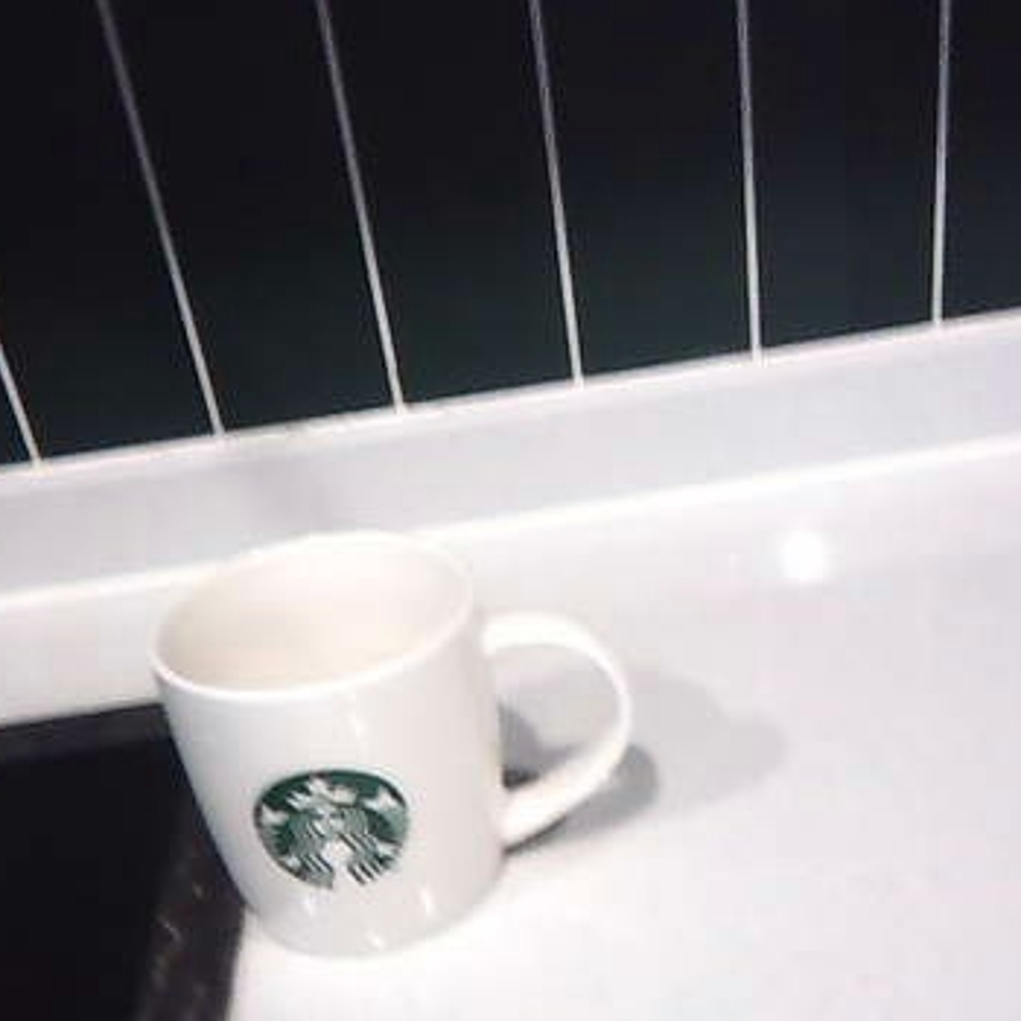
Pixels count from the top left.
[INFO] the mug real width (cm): 11.4
